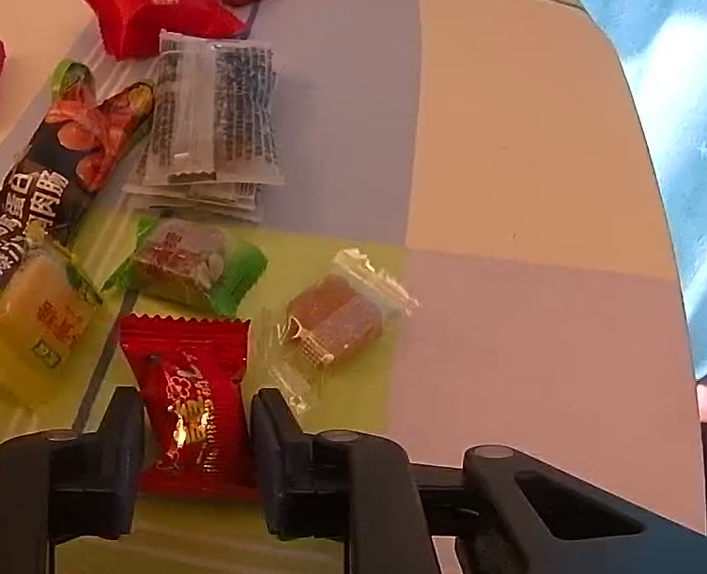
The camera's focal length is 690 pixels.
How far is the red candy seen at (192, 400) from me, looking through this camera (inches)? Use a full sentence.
The red candy seen at (192, 400) sits 5.5 in from the camera.
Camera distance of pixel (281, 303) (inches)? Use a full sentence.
The estimated depth of pixel (281, 303) from the camera is 8.0 in.
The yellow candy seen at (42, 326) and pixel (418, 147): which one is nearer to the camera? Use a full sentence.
Comparing the yellow candy seen at (42, 326) and pixel (418, 147), the smaller distance from the camera belongs to the yellow candy seen at (42, 326).
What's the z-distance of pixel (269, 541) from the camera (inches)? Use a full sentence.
Measured from the camera, pixel (269, 541) is 6.3 in away.
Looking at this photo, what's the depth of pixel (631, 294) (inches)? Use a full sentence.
The z-distance from the camera to pixel (631, 294) is 8.7 in.
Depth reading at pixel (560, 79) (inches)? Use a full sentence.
From where the picture was taken, pixel (560, 79) is about 11.5 in away.
